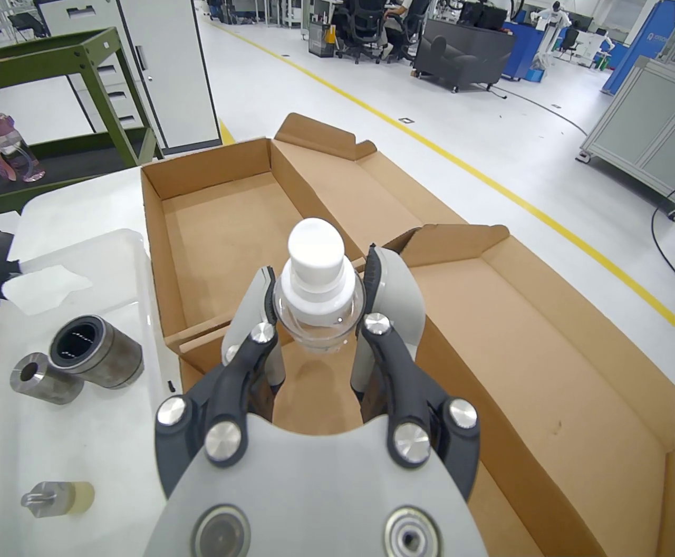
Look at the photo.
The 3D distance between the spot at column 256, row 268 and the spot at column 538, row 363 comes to 35 cm.
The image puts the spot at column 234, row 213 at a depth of 42 cm.
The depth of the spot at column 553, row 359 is 26 cm.
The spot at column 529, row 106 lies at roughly 288 cm from the camera.
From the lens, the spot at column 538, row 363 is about 25 cm away.
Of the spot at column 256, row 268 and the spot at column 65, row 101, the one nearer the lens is the spot at column 256, row 268.
